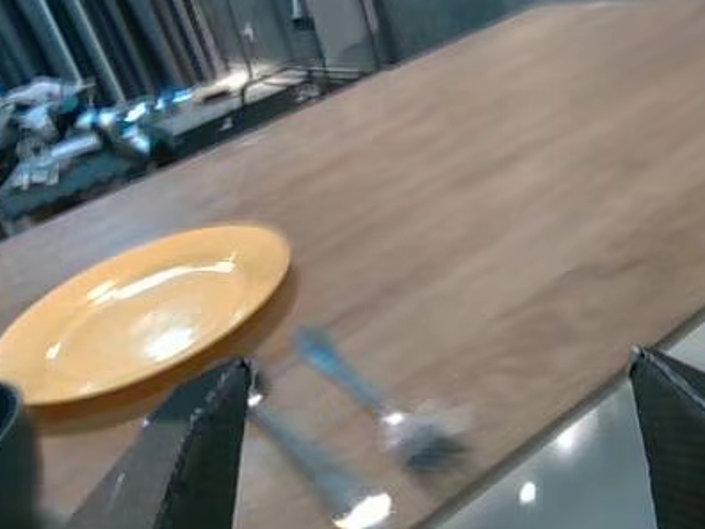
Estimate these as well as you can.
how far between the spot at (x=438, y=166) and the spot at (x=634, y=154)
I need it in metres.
0.148 metres.
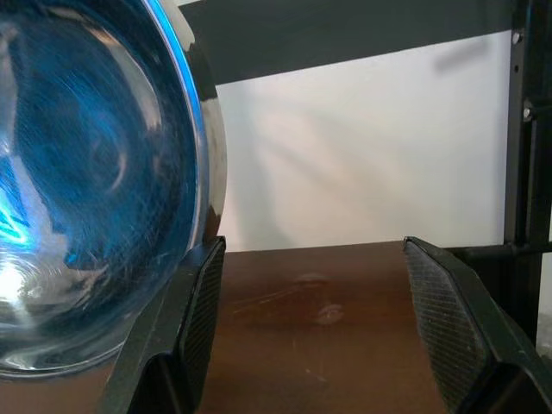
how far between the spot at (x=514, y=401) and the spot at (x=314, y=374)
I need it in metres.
0.306 metres.
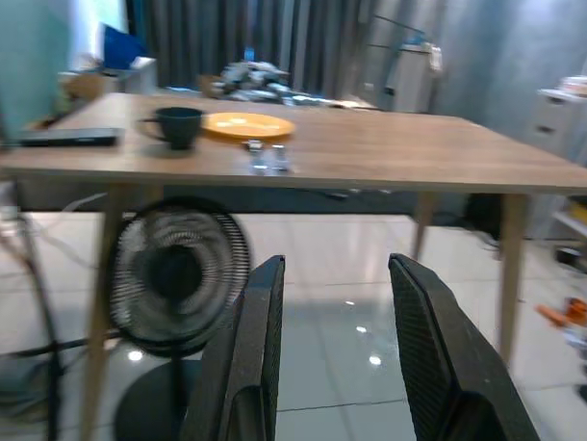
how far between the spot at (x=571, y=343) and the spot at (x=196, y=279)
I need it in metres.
1.244 metres.
